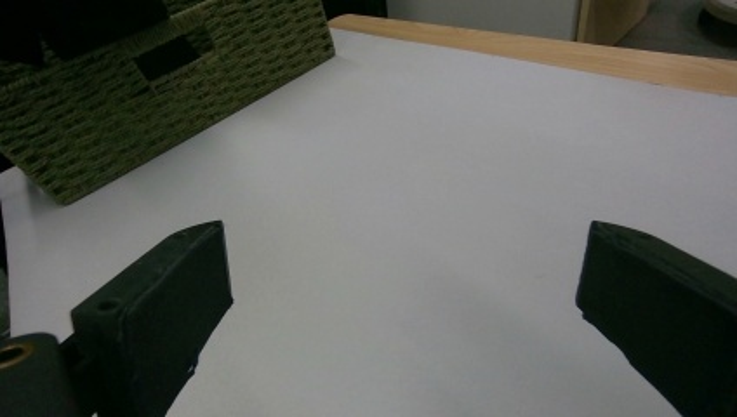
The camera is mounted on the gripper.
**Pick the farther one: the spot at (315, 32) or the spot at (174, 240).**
the spot at (315, 32)

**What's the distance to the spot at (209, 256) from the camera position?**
0.082 m

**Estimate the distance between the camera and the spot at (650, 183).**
0.242 m

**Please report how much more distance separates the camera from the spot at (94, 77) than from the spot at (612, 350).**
0.188 m

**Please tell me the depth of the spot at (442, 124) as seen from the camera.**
0.345 m

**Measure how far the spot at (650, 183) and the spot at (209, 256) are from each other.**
0.271 m

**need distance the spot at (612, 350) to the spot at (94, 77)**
0.468 m

